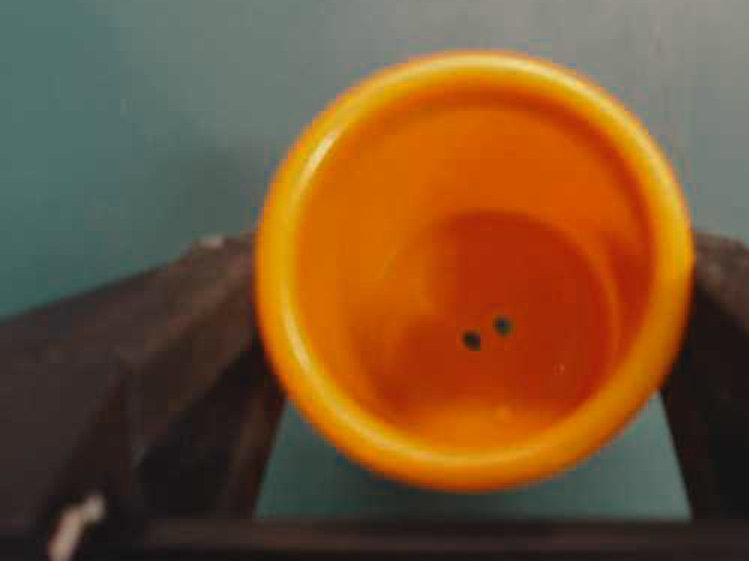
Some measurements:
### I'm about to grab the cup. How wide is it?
0.054 m

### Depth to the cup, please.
0.158 m

